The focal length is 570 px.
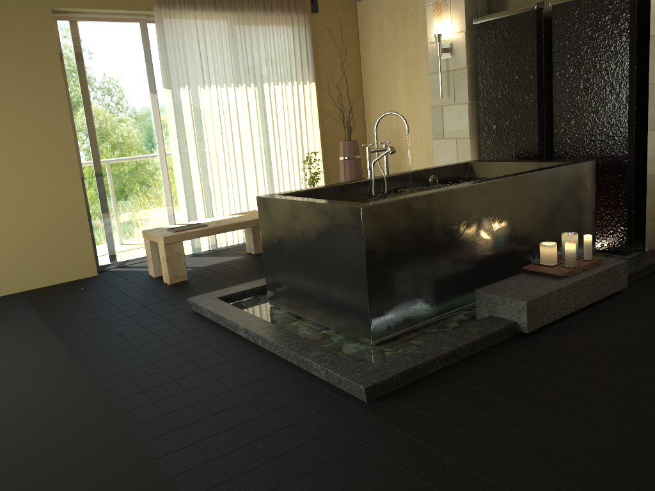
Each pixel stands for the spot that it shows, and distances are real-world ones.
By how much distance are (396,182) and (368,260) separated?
1.49 metres

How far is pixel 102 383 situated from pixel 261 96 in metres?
3.83

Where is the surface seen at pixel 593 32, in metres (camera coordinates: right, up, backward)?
(1.92, 1.48, -4.10)

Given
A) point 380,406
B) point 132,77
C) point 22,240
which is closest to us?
point 380,406

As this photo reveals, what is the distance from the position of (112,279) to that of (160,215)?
92 centimetres

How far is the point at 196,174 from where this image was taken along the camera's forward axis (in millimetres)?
5578

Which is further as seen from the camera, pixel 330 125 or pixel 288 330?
pixel 330 125

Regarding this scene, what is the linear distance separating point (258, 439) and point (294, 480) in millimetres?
319

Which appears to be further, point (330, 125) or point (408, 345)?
point (330, 125)

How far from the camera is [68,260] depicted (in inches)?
197

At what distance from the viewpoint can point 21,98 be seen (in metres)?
4.66

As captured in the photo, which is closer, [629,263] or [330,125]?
[629,263]

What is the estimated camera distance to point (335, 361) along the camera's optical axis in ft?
8.65

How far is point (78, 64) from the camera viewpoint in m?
5.05

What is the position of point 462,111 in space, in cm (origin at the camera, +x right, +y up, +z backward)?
(123, 114, -518)

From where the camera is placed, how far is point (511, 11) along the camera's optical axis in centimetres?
459

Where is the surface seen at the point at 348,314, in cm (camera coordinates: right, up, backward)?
(11, -42, -304)

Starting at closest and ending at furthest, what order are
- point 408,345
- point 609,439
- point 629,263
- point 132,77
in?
point 609,439 < point 408,345 < point 629,263 < point 132,77

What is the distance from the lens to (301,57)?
6.13m

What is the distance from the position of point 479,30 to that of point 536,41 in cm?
58

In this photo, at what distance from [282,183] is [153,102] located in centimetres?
156

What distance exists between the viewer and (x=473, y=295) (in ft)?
11.0

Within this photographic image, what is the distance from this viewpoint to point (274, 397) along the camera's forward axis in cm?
252
